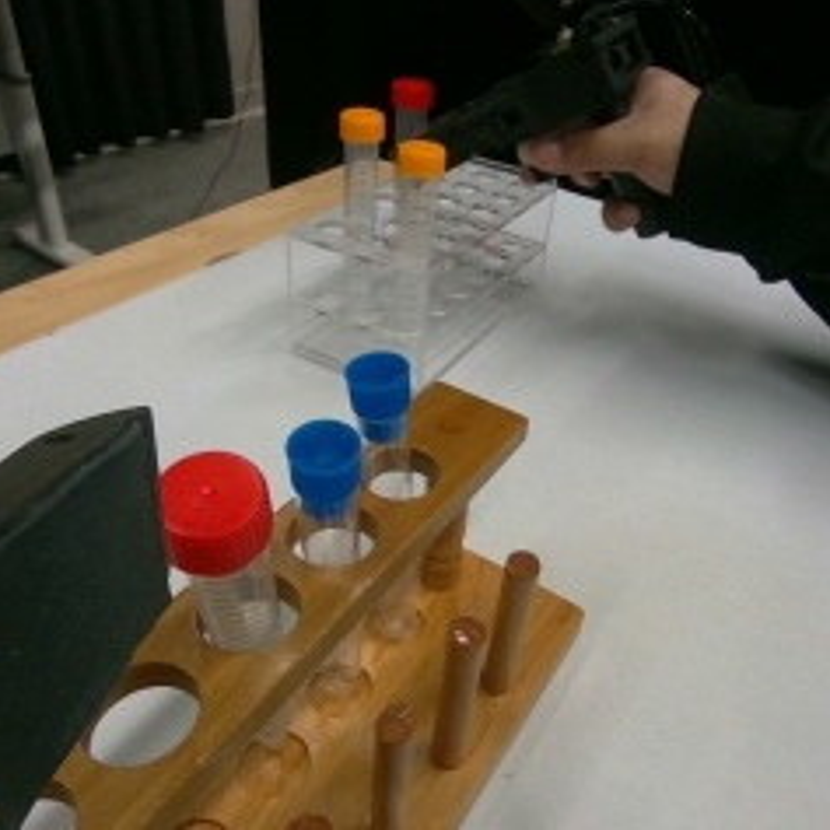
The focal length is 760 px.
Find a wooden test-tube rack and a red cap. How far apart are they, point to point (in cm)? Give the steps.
Wooden test-tube rack: pixel (204, 789), depth: about 14.8 cm
Red cap: pixel (215, 488), depth: about 13.5 cm
Offset across the image: about 6.1 cm
Depth offset = 14.8 - 13.5 = 1.3 cm
Total distance = sqrt(offset across the image^2 + depth offset^2) = sqrt(6.1^2 + 1.3^2) = 6.2 cm
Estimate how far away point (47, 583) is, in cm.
6.6
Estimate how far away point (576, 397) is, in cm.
40.2
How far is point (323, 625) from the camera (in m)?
0.171
